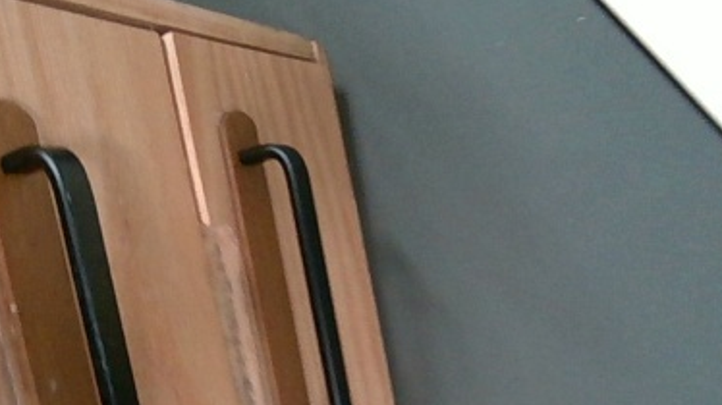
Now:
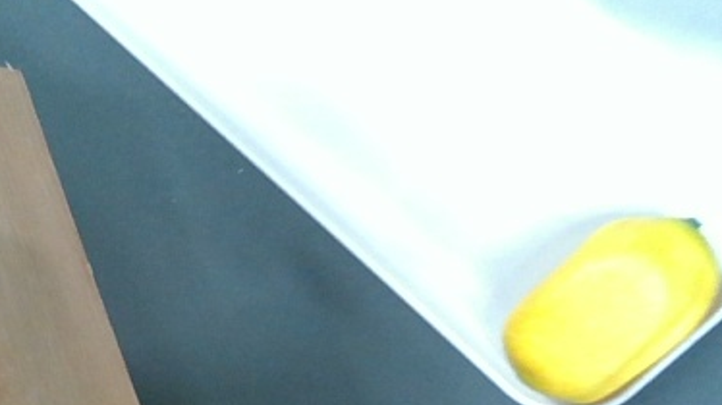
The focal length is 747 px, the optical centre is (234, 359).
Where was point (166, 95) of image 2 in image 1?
out of view
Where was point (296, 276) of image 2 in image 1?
[624, 124]
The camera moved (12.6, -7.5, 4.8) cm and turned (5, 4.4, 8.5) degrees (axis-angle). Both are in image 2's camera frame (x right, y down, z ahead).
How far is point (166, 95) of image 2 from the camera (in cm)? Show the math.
In image 1: out of view, so can't triangulate
Estimated depth ≈ 37.6 cm
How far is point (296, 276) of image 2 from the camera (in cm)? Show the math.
In image 1: (624, 124)
Lens distortion: small
Corrected for the turn = (624, 124) rotated by (-5, -4.4, -8.5) degrees = (514, 153)
Parallax in x = 514 − 296 = 218 px
Pixels from centre = 514 − 234 = 280 px
Depth = (focal length × move right − pixels from centre × move ahead) ÷ parallax = (747 × 12.6 − 280 × 4.8) ÷ 218 = (9412.2 − 1344) ÷ 218 = 8068.2 ÷ 218 = 37.0 cm
